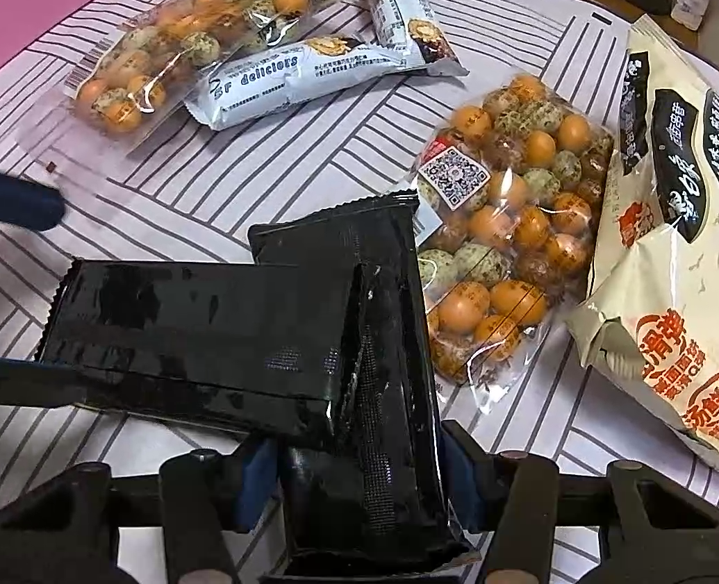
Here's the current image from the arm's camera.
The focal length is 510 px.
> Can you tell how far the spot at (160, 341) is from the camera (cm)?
13.9 centimetres.
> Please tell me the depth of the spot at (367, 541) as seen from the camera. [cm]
12.1 centimetres.
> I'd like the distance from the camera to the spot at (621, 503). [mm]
73 millimetres.
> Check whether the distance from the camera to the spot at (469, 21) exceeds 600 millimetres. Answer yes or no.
No.
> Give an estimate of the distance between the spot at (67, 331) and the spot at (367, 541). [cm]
11.0 centimetres.
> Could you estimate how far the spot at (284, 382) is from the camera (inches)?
5.1 inches.
